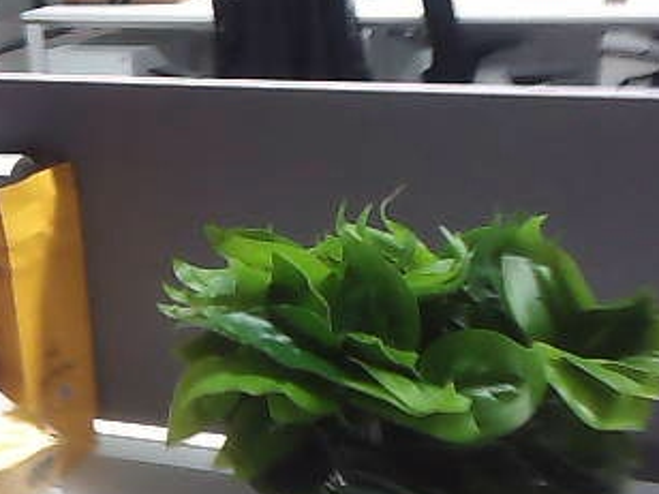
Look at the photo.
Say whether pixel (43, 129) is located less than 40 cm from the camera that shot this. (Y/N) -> N
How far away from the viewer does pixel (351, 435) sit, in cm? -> Maybe 44 cm.
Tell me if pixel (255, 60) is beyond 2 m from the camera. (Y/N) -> Y
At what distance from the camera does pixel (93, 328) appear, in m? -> Its depth is about 0.87 m.
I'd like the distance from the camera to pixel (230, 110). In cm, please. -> I'd estimate 77 cm.
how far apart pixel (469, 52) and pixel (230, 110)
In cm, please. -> ~214 cm
